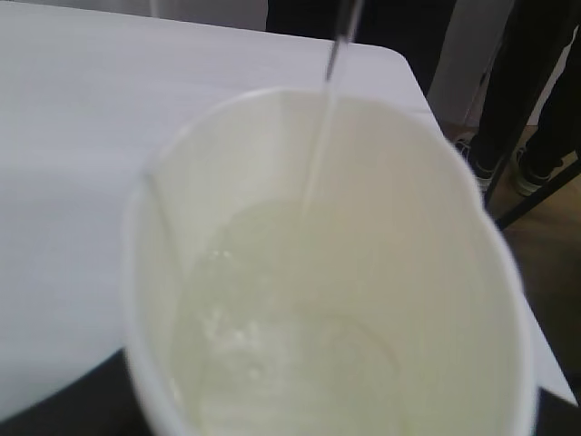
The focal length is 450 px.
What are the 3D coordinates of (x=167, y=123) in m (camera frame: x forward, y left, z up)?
(0.295, 0.081, 0.053)

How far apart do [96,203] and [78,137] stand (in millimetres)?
64

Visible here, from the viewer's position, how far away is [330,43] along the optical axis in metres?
0.440

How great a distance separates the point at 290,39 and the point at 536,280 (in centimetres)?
104.0

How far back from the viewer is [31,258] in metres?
0.199

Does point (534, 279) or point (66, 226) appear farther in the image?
point (534, 279)

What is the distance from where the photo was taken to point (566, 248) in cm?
127.4

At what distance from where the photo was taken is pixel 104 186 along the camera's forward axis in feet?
0.788

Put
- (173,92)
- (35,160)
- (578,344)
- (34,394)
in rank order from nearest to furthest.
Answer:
(34,394), (35,160), (173,92), (578,344)

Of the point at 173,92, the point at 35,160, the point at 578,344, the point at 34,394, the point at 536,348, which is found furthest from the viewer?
the point at 578,344

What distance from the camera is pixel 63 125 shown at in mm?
278

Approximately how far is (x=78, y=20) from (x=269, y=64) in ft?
0.586

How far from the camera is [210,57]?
1.248 ft

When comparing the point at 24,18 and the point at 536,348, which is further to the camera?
the point at 24,18

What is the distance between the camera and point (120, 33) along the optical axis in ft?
1.296

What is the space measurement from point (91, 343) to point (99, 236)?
0.189 ft

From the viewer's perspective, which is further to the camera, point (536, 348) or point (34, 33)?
point (34, 33)

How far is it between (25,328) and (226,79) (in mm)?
237

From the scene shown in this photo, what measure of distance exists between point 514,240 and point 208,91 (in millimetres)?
1194

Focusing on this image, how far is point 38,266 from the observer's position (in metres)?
0.196

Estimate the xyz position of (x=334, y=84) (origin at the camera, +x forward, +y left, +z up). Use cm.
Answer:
(36.8, -3.6, 9.8)

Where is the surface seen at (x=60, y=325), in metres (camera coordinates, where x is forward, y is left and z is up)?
(0.176, 0.090, -0.048)

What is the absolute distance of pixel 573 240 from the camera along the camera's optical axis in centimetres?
130.3
